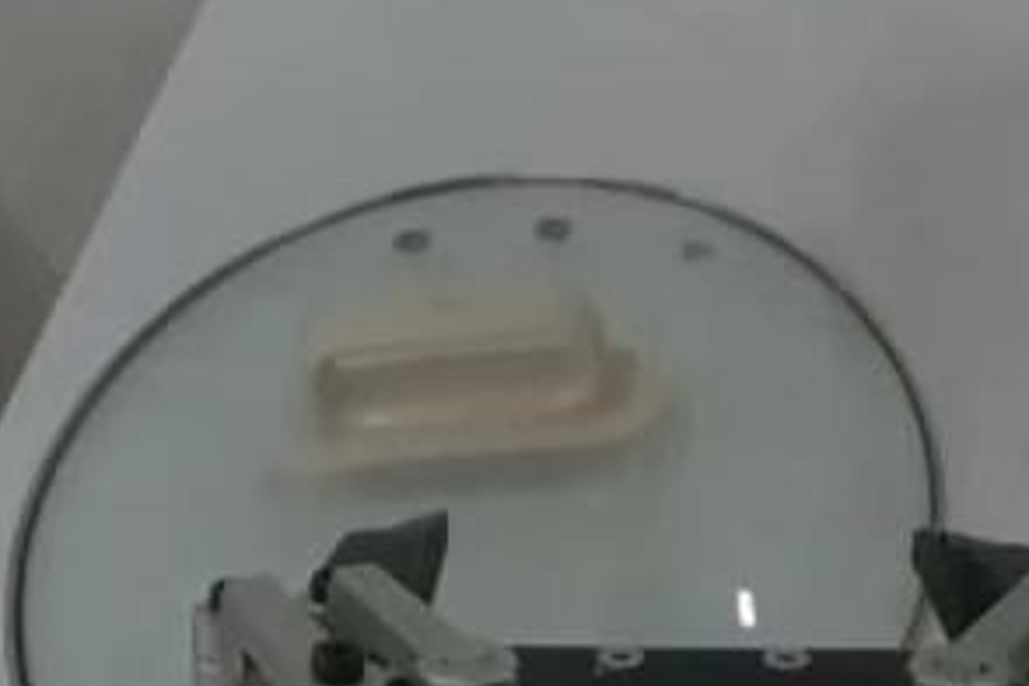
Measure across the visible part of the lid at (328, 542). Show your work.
Actual size ≈ 28.6 cm
Edge pixels: (10, 669), (872, 327)
Size in pixels = √((872 - 10)² + (669 - 327)²) = 927 px
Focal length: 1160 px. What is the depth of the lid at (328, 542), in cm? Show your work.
Distance = focal length · actual size / size in pixels = 1160 · 28.6 / 927 = 35.8 cm
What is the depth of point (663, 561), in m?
0.335
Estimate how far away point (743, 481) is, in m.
0.354
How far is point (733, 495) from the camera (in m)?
0.350
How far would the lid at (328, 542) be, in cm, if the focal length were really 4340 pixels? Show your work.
Distance = focal length · actual size / size in pixels = 4340 · 28.6 / 927 = 133.9 cm
